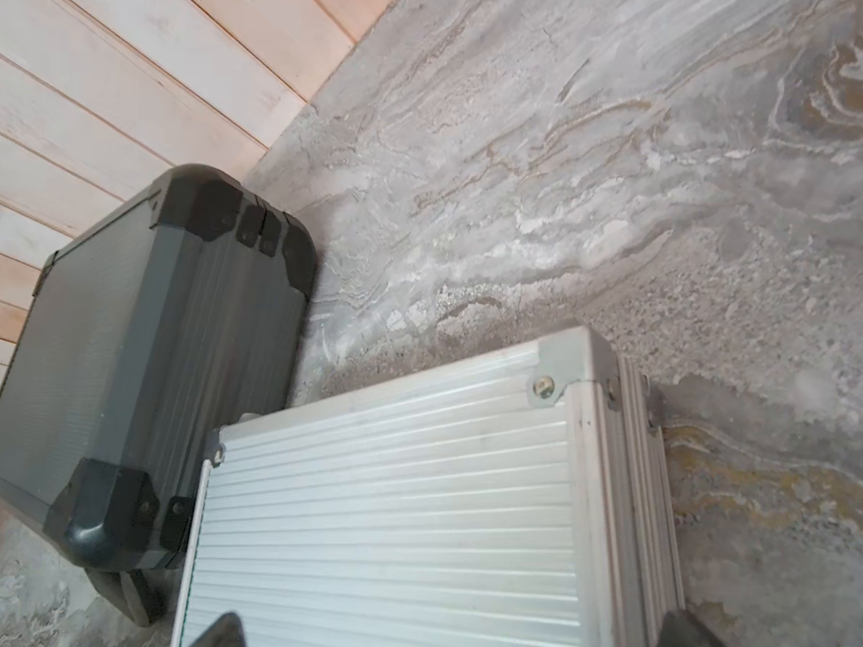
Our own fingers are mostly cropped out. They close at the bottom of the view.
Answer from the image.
Question: The dark case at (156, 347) sits on which side of the fingers, left or right?
(1) right (2) left
Answer: 2

Question: Going 11 cm along the direction the fingers point: short of the dark case still?
(1) Yes (2) No
Answer: 1

